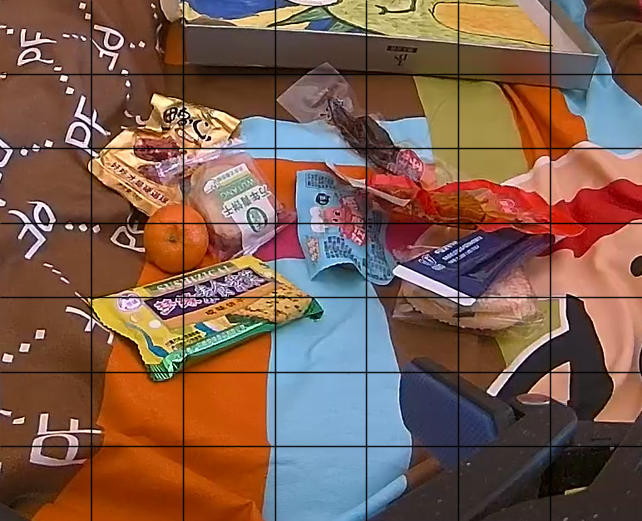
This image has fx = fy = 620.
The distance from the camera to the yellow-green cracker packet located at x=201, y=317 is 28.8 cm.
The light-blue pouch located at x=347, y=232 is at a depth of 37.1 cm.
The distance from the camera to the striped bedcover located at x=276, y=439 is 24.9 cm.
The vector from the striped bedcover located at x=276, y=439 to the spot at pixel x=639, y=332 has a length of 22.0 cm.
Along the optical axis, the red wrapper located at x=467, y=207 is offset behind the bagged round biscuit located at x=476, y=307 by 8.1 cm.
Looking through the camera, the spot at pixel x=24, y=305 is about 25.9 cm away.
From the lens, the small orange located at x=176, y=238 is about 32.9 cm away.
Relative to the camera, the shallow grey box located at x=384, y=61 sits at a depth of 46.3 cm.
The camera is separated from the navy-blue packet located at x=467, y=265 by 32.5 cm.
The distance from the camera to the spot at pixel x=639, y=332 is 32.8 cm.
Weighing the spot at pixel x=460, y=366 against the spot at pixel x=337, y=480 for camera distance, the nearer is the spot at pixel x=337, y=480.
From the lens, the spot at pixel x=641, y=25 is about 50.7 cm away.
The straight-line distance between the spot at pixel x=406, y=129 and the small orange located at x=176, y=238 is 19.9 cm.
